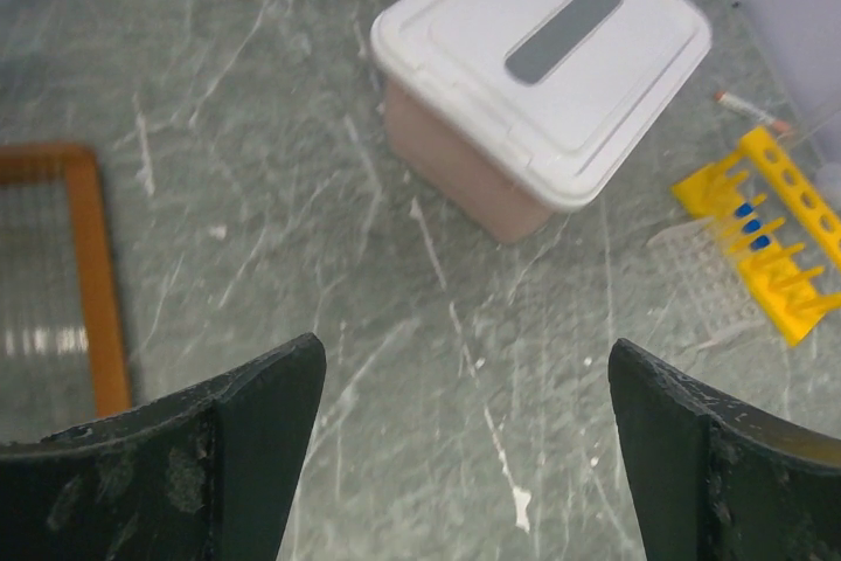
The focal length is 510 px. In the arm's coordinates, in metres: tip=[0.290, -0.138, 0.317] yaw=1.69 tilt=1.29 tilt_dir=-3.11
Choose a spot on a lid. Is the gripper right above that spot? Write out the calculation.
Lid: pixel (550, 75)
Spot straight below the gripper: (370, 435)
Error right in the image ≈ 0.103 m
Error up in the image ≈ 0.268 m
Image right, in the arm's axes = (cos(yaw), sin(yaw)) = (cos(1.69), sin(1.69)) = (-0.119, 0.993)
Image up, in the arm's axes = (-sin(yaw), cos(yaw)) = (-0.993, -0.119)
Move = error right * image right + error up * image up = 0.103 * (-0.119, 0.993) + 0.268 * (-0.993, -0.119) = (-0.278, 0.070) m
Goal = tip + move = (0.290, -0.138) + (-0.278, 0.070) = (0.012, -0.068) m
Length of the move = sqrt((-0.278)^2 + 0.070^2) = 0.287 m
Lined up (within 0.02 m)? 0.287 >= 0.02, so no
